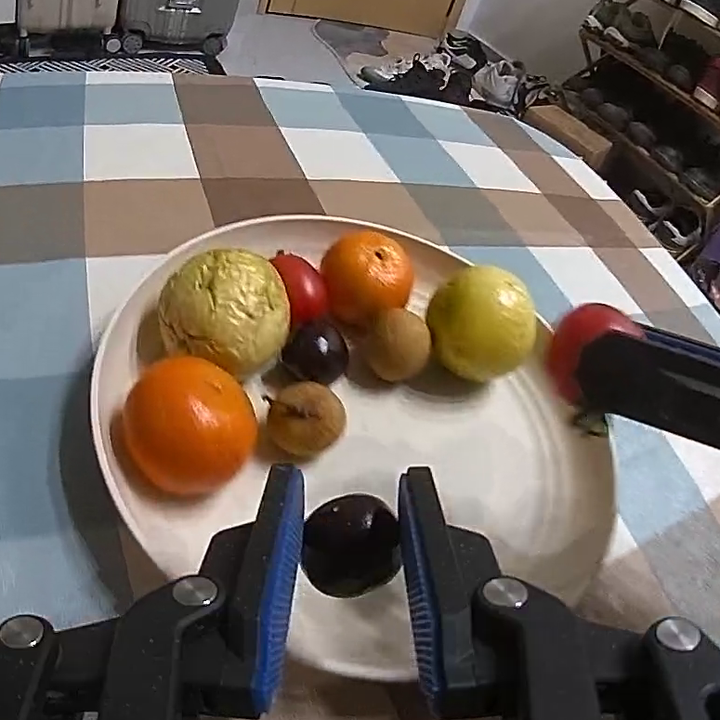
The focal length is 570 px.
- When the dark plum seen at [352, 544] is moved to the cream plate seen at [505, 487], does it go right or left in the photo?
- right
- If you use the shoe rack seen at [710, 59] as a reference, is the yellow-green guava seen at [482, 326] on the left or the right in the photo?
- left
- Assuming the yellow-green guava seen at [482, 326] stays put, should the shoe rack seen at [710, 59] be carried down or up in the picture to reach it?
- down
- Direction in the image for moving the shoe rack seen at [710, 59] to the green custard apple seen at [224, 307]? Answer up or down.
- down
